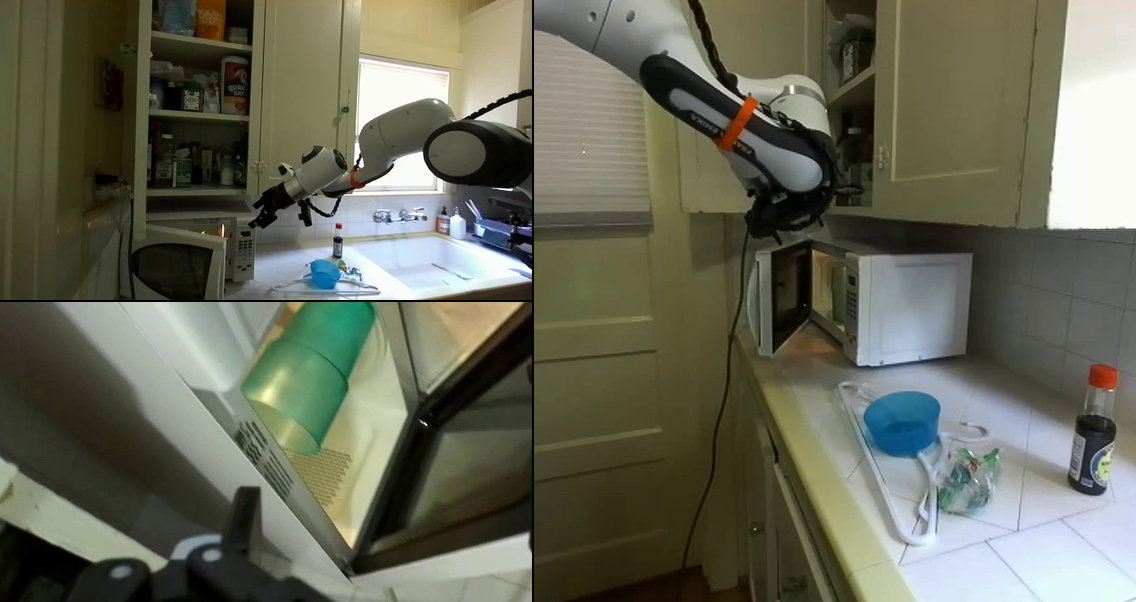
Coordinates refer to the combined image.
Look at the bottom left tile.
> Estimate the distance between the camera and the green cup @ (310,367). Report lengths in cm.
41.1 cm.
> Depth to pixel (380,417), please. Report lengths in cm.
61.4 cm.
> I need to know which of pixel (15,436) and pixel (231,574) is farther from the camera.
Pixel (15,436).
